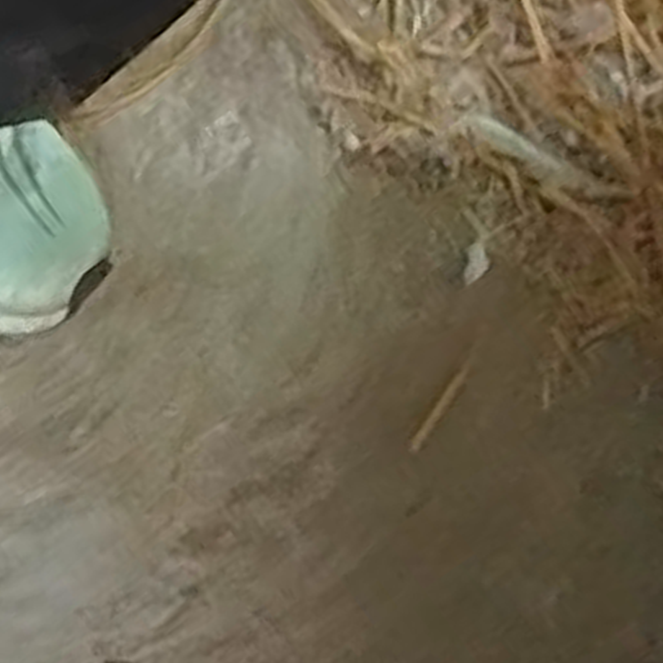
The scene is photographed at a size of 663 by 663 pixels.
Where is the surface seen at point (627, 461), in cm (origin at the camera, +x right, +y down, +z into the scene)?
(15.1, 6.7, 63.7)

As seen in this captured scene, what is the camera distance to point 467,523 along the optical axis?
24.05 inches

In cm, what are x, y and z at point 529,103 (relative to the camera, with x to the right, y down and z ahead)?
(11.9, -13.9, 73.9)

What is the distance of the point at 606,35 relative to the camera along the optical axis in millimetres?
767

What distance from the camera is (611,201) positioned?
2.288 feet

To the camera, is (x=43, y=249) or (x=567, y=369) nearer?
(x=43, y=249)

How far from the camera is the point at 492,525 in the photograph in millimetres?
612

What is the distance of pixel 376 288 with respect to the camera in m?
0.663

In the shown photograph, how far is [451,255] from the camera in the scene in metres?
0.680

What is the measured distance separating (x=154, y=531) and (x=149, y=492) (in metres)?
0.020

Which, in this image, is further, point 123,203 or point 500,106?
point 500,106

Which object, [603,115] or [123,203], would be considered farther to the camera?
[603,115]

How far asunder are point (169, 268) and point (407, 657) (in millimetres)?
240

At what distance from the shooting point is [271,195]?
2.233ft

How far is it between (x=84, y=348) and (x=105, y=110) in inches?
6.25

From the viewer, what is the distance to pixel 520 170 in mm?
704

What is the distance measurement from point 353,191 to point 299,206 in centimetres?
3.4

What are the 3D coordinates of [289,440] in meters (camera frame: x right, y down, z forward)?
(-0.023, 0.057, 0.616)

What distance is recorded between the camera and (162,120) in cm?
69.8

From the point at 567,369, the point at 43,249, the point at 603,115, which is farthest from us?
the point at 603,115

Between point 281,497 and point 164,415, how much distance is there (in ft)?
0.242

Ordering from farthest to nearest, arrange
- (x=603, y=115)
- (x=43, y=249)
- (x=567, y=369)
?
1. (x=603, y=115)
2. (x=567, y=369)
3. (x=43, y=249)
